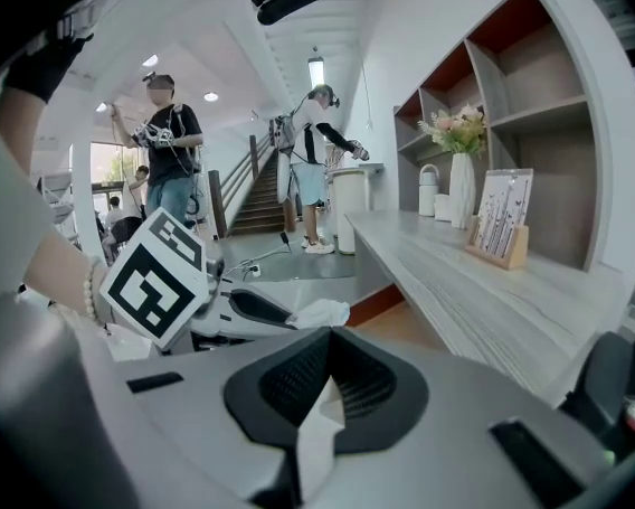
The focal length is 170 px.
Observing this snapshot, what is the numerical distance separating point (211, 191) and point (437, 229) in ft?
11.253

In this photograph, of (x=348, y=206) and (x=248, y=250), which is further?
(x=248, y=250)

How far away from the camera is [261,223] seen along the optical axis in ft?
10.152

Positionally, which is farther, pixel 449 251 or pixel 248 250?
pixel 248 250

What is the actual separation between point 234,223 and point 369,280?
3.112 m

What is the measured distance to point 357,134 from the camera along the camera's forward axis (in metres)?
2.111

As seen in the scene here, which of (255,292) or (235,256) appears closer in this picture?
(255,292)

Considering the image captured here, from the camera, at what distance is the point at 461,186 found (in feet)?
1.116

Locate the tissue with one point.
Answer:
(320, 312)

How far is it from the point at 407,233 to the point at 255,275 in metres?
1.175

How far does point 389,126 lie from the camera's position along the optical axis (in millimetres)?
1035

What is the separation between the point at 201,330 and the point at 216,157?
3837mm

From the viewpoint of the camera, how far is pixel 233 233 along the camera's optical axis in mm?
3114

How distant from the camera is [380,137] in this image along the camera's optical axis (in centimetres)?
125.6

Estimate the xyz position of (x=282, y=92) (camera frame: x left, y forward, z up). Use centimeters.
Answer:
(62.2, 206.6, 261.2)

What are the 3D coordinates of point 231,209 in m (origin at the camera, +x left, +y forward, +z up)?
(1.797, 3.292, 0.919)

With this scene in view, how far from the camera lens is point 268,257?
5.608 feet

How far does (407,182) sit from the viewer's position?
2.654ft
